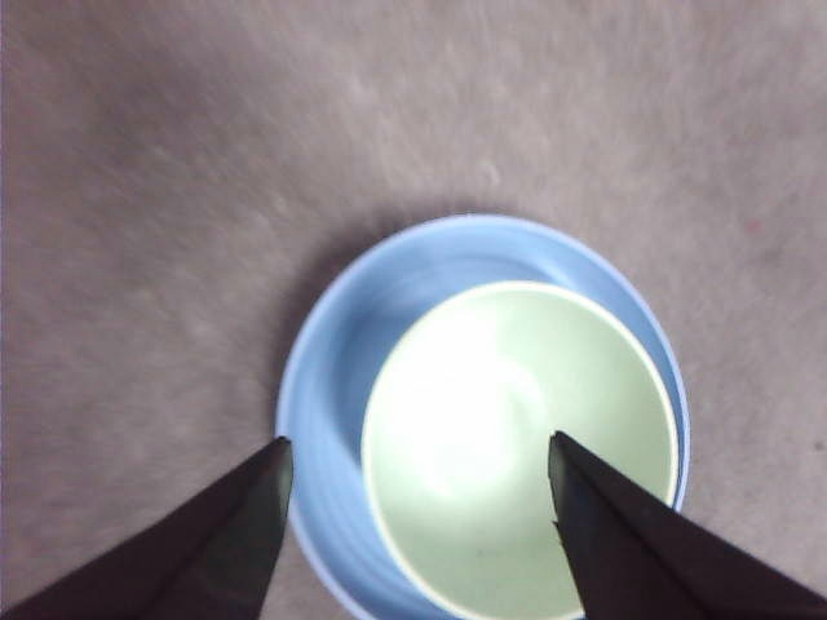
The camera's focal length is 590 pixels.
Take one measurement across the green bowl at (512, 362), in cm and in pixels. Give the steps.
Real size ≈ 13.7 cm
Opposite edges: (410, 578), (614, 318)
Size in pixels = √((614 - 410)² + (578 - 318)²) = 330 px
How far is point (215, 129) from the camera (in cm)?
28.7
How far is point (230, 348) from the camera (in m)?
0.275
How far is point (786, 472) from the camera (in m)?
0.339
